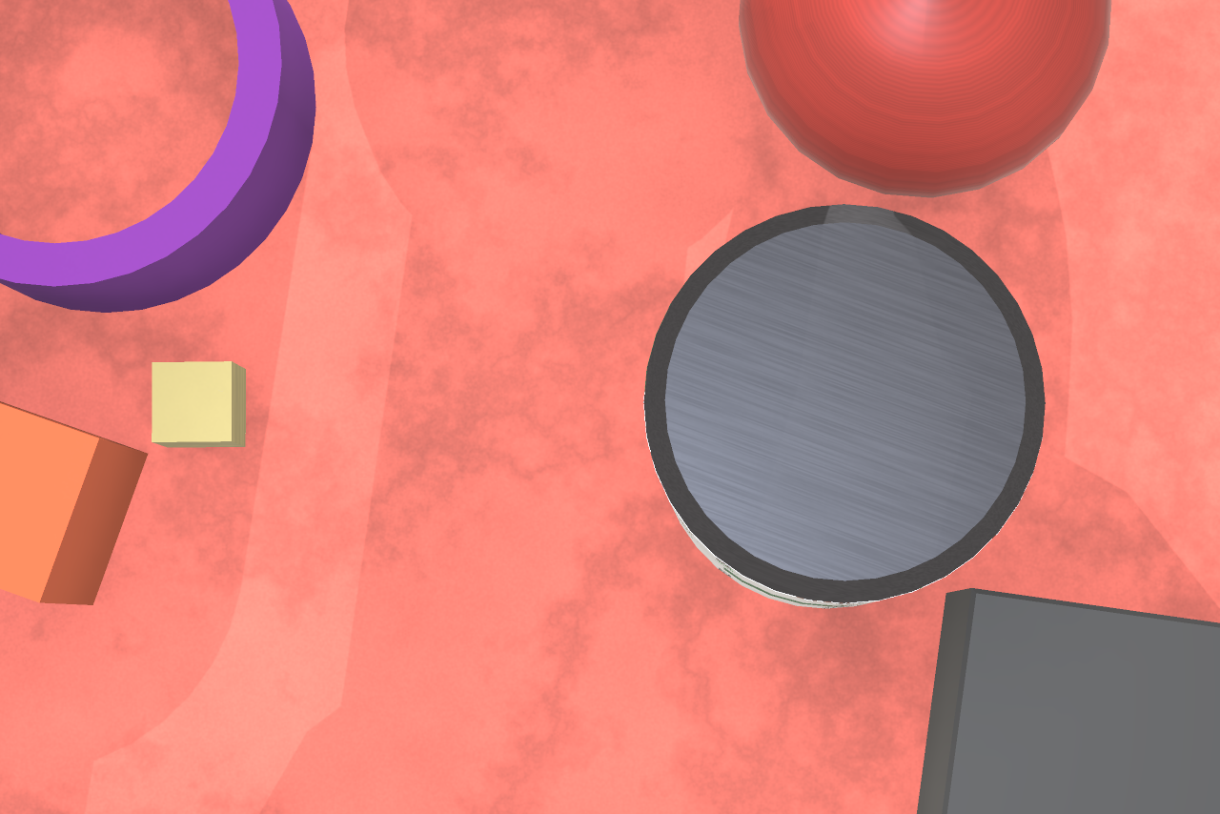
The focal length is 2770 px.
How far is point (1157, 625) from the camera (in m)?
0.54
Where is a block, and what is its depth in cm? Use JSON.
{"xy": [198, 404], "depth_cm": 60.7}
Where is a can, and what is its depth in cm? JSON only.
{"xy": [843, 405], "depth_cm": 50.8}
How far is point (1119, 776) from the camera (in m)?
0.54
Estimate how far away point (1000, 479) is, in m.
0.51
